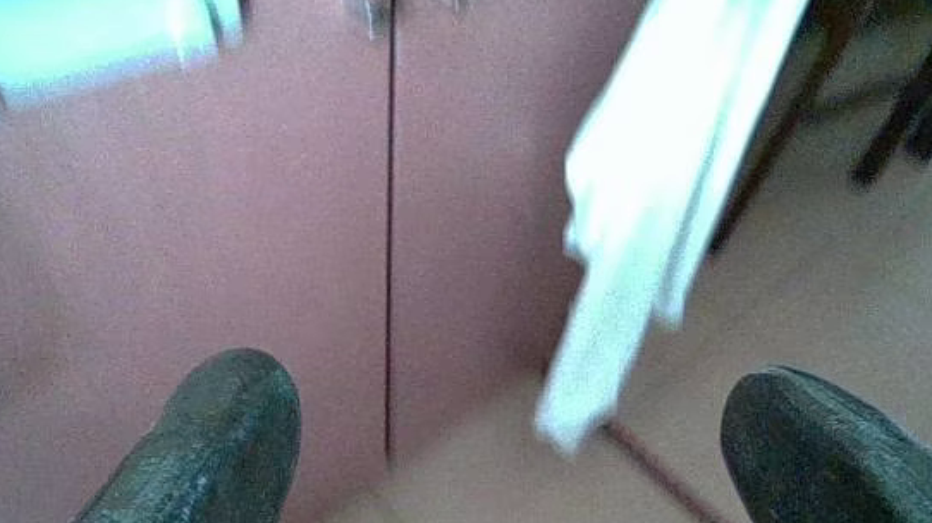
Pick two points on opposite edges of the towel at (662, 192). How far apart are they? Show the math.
True span ≈ 14.5 cm
Edges: (566, 153), (721, 216)
Span in pixels = √((721 − 566)² + (216 − 153)²) = 167 px
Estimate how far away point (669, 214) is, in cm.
56.4
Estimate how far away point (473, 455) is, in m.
0.891
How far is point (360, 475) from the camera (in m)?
0.820
